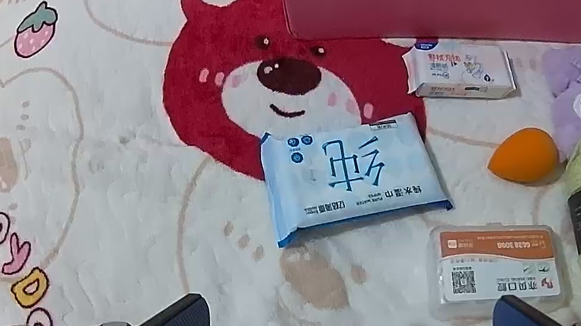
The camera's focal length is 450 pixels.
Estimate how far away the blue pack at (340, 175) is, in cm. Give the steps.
True size ~ 11.6 cm
Edge pixels: (268, 192), (428, 155)
Size in pixels = sqrt((428 - 268)**2 + (192 - 155)**2) = 164 px
Depth = focal length * true size / size in pixels = 450 * 11.6 / 164 = 31.8 cm
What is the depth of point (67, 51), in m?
0.362
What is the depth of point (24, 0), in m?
0.388
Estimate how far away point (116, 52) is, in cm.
36.1
